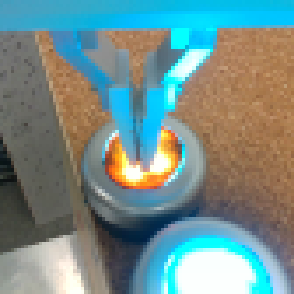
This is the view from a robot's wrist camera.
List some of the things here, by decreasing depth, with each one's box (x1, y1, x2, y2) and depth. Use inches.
round gray metal container: [80, 116, 206, 234], 7.0 in
round glowing white light: [175, 248, 256, 294], 5.8 in

